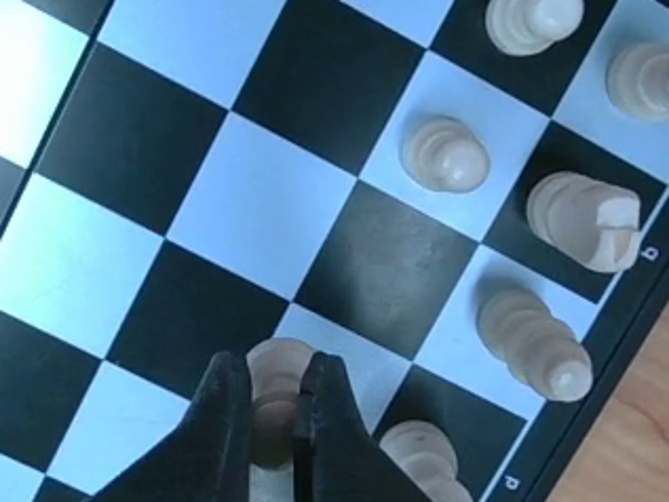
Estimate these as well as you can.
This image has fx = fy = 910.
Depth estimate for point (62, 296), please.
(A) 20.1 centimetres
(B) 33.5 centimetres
(A) 20.1 centimetres
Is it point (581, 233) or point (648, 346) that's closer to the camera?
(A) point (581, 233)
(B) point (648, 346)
(A) point (581, 233)
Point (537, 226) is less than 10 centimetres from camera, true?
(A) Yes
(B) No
(B) No
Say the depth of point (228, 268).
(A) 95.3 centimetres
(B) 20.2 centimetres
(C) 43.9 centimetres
(B) 20.2 centimetres
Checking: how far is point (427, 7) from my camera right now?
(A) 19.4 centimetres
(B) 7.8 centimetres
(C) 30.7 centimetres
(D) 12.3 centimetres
(A) 19.4 centimetres
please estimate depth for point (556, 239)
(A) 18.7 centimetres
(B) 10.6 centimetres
(A) 18.7 centimetres
